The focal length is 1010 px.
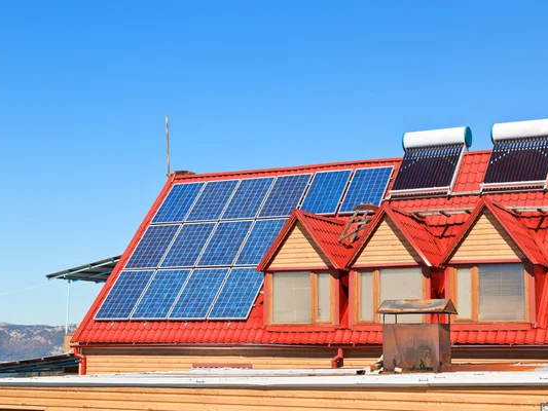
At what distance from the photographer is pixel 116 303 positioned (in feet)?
126

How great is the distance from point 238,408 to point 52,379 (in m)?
6.33

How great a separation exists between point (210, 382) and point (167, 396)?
4.19 ft

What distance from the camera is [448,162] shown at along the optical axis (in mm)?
37387

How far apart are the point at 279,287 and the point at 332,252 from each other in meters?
2.23

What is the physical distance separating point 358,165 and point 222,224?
19.0 ft

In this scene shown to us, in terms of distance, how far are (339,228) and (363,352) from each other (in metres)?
4.91

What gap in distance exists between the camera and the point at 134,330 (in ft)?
121

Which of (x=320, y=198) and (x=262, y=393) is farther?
(x=320, y=198)

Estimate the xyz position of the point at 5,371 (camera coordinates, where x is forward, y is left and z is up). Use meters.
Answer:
(42.27, 11.23, -6.95)

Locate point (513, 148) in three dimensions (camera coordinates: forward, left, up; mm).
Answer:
(36620, -8653, 2061)

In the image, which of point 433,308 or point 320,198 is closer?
point 433,308

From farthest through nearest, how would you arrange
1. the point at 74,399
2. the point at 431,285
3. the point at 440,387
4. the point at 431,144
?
the point at 431,144 → the point at 431,285 → the point at 74,399 → the point at 440,387

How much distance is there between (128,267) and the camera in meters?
39.8

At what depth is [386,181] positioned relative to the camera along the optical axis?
124 ft

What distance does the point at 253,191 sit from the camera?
40.6 m

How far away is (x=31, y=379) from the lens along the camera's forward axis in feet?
91.1

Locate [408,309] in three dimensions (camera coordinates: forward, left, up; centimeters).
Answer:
(2727, -363, -281)

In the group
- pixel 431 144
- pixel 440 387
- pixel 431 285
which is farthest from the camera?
pixel 431 144

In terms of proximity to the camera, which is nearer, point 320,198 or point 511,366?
point 511,366

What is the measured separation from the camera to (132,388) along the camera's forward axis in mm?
25180

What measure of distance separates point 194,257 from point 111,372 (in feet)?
17.3

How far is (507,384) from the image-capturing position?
816 inches
